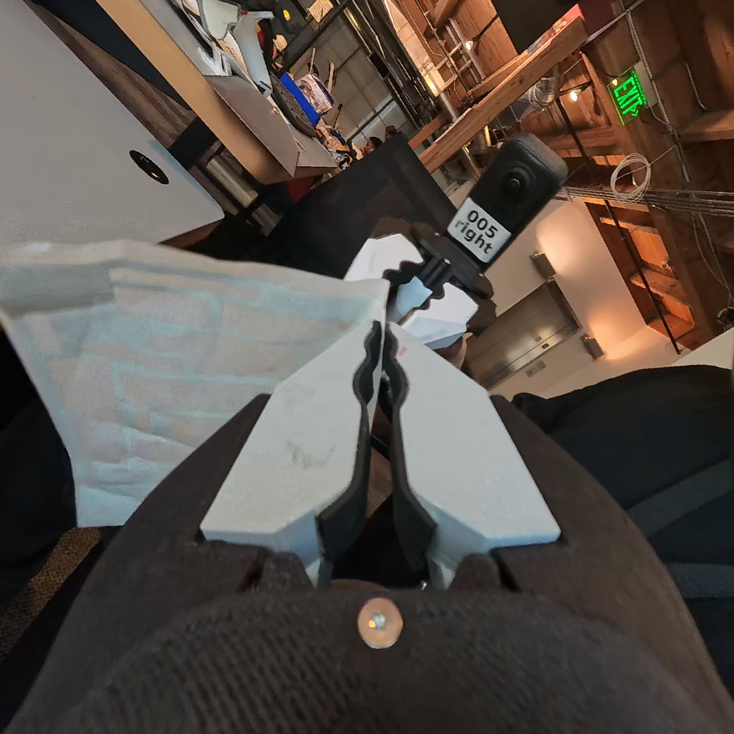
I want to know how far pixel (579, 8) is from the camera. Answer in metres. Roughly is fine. I'd estimate 2.9 m.
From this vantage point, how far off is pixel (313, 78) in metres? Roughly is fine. 2.4 m from the camera.
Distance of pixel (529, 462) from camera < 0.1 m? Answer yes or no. yes
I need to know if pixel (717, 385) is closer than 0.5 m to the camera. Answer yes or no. yes
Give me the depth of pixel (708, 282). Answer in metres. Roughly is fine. About 3.9 m.
